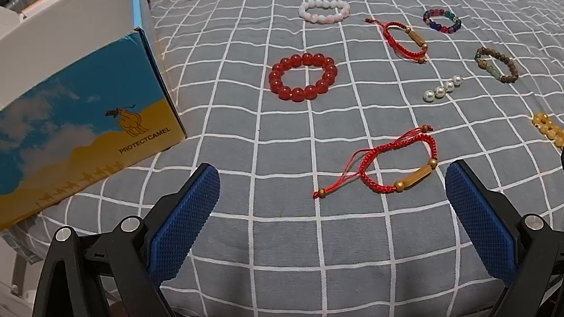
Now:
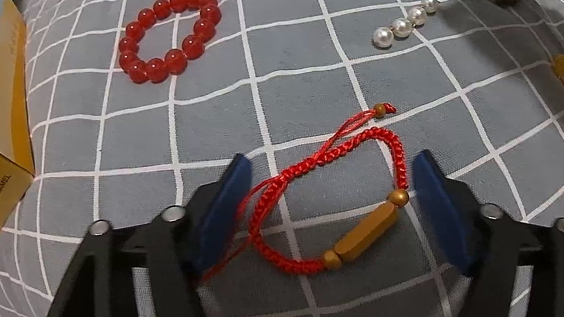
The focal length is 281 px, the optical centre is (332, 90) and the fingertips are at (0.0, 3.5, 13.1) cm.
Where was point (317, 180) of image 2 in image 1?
[392, 153]
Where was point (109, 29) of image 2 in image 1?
[257, 64]
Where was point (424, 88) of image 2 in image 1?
[449, 121]
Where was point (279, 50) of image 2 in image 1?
[374, 95]
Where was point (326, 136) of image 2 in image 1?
[397, 136]
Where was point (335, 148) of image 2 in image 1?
[402, 142]
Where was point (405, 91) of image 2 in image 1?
[439, 121]
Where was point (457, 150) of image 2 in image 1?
[464, 147]
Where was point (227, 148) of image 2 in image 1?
[344, 134]
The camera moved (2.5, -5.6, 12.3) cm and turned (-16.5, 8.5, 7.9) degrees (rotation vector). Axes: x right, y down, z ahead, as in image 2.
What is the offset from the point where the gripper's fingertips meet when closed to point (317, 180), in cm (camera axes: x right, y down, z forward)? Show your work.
Match in image 1: (392, 153)
Lens distortion: small
Corrected for the turn = (392, 153) rotated by (16.5, -8.5, -7.9) degrees = (351, 65)
Parallax in y = 65 - 180 = -115 px
Pixels from centre = 65 - 90 = -25 px
Depth = (focal length * move down - pixels from centre * move ahead) / parallax = (281 * (-5.6) - (-25) * 12.3) / (-115) = (-1573.6 - (-307.5)) / (-115) = -1266.1 / (-115) = 11.0 cm
Right of the camera: about -0.6 cm
Down from the camera: about 3.7 cm
From the fingertips = (right, down, depth) - fingertips = (-0.6, 3.7, 11.0) - (0.0, 3.5, 13.1) = (-0.6, 0.2, -2.1) cm
If I closed now, would that point be between the fingertips? yes
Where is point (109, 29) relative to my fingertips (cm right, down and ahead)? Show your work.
Match in image 1: (257, 64)
Lens distortion: too large to triangulate
Depth by eye: about 15.3 cm
Right of the camera: about -16.2 cm
Down from the camera: about -4.4 cm
From the fingertips = (right, down, depth) - fingertips = (-16.2, -4.4, 15.3) - (0.0, 3.5, 13.1) = (-16.2, -7.9, 2.2) cm
If I closed now, would that point be between the fingertips? no
